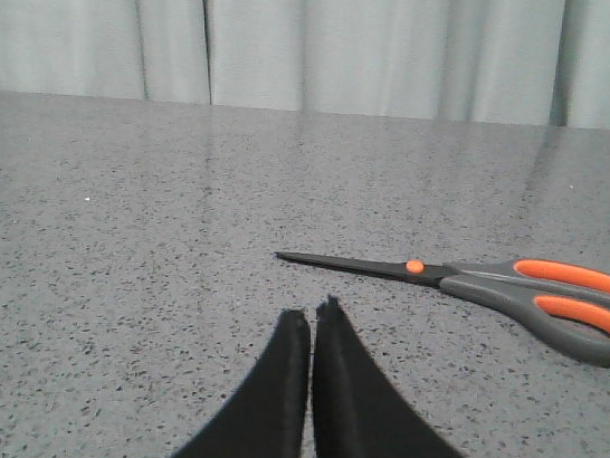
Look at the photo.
**Question:** Find the whole scissors and give the pixel. (Use skip if it's out of view.)
**Answer:** (482, 289)

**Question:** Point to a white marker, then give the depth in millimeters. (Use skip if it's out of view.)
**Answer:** skip

